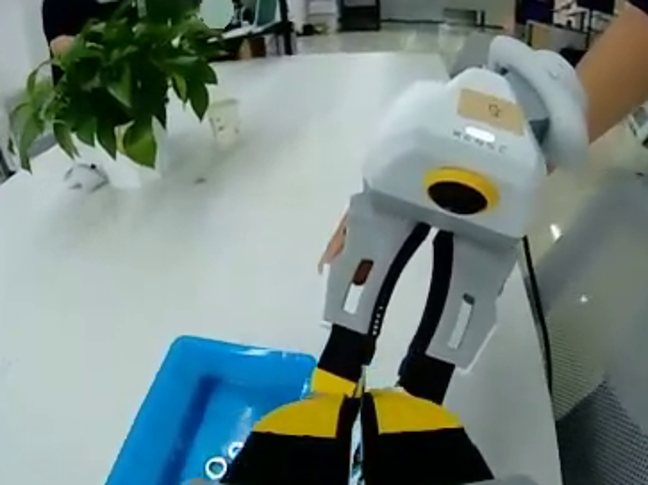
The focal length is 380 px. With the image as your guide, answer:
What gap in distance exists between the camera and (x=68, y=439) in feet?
0.828

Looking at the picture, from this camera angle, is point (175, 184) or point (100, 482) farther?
point (175, 184)

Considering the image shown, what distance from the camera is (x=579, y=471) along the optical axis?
225 millimetres

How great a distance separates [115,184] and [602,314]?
30.35 inches

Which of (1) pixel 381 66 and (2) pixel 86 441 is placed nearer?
(2) pixel 86 441

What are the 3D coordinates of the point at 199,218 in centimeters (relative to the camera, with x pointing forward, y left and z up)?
(52.7, 18.2, 3.4)

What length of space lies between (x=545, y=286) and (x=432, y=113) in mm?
327

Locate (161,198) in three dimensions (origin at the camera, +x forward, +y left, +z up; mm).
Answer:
(586, 272, 70)

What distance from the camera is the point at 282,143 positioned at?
720mm

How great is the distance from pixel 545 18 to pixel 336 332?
6319 mm

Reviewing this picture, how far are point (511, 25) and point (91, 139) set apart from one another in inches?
240.53

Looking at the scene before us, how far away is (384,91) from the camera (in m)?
0.979

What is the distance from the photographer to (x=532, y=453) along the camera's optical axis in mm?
224

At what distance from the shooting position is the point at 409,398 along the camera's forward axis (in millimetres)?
107

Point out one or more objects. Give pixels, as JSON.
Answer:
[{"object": "single washer", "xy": [216, 468]}]

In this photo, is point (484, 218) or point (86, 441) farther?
point (86, 441)

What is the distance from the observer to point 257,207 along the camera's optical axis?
1.764 feet

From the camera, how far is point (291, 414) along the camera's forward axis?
96 mm
